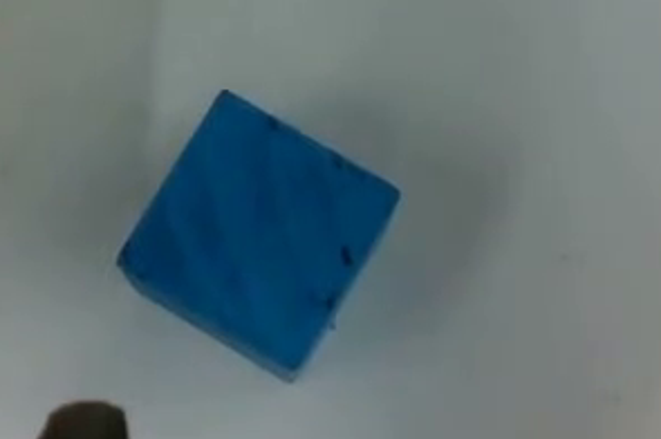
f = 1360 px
(1) Could you tell me the width of the blue cube at [263, 231]? Reply in plain English.
Solution: Roughly 1.9 inches.
(2) Let me know the depth of the blue cube at [263, 231]. Reply in plain English.
Solution: About 12.5 inches.
